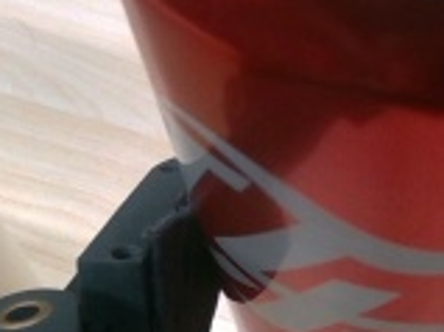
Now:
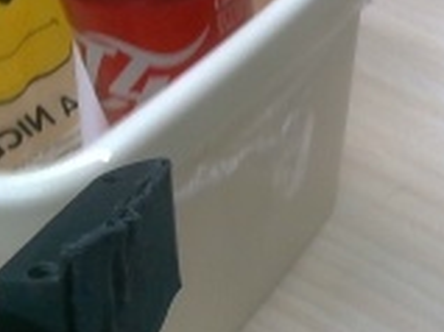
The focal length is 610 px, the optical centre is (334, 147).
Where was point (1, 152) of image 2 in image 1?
out of view
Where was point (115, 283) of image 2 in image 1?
on the gripper
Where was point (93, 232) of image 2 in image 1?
on the gripper
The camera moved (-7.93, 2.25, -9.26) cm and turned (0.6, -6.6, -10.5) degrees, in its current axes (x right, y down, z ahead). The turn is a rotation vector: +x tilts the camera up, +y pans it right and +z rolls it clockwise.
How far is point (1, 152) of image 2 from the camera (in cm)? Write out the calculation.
Match in image 1: out of view, so can't triangulate
Estimated depth ~ 28.6 cm
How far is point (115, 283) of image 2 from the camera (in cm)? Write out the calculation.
Match in image 1: it moves with the camera, so can't triangulate
Estimated depth ~ 7.6 cm
